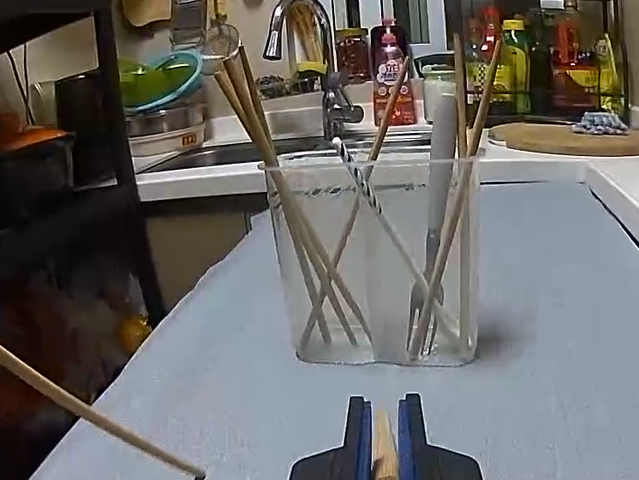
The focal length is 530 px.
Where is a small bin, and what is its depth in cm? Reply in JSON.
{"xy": [371, 315], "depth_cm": 38.4}
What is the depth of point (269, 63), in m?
1.318
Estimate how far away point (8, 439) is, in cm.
64.4
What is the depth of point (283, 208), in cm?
35.8
